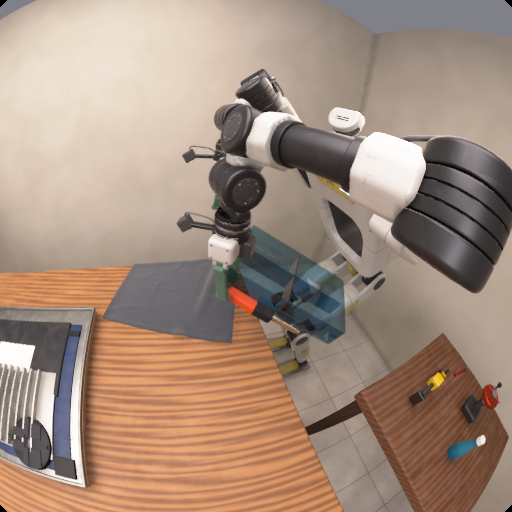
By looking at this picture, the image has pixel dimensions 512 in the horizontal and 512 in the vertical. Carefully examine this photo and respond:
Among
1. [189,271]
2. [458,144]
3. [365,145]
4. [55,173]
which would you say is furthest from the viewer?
[55,173]

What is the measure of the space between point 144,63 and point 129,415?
1640 mm

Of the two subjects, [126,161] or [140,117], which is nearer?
[140,117]

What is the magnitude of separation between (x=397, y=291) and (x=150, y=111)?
204.7 cm

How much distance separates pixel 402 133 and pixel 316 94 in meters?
0.681

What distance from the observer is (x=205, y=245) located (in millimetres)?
1759

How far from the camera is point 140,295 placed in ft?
2.101

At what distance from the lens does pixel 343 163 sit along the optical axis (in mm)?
169

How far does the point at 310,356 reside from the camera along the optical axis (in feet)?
4.511

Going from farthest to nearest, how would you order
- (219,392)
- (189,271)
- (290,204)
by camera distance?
(290,204), (189,271), (219,392)

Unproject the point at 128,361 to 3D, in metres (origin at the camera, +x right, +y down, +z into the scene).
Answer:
(-0.339, 0.281, 0.455)

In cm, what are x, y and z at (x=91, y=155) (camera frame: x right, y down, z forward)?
(-109.1, -66.6, 102.2)

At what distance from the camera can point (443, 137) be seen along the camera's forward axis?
3.80 inches

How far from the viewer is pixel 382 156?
0.447 ft

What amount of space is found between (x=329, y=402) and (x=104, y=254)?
2005 mm

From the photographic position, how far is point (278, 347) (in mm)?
1384

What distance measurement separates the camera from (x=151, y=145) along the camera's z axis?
115.1cm

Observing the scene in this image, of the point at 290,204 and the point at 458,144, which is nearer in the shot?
the point at 458,144

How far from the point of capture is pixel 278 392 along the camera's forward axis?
1.540ft

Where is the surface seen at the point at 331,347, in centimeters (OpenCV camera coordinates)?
(56.9, 69.0, 145.3)

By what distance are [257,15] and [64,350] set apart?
1.925 m

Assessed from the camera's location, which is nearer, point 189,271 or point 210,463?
point 210,463

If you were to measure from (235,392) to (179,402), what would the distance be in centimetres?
14.0
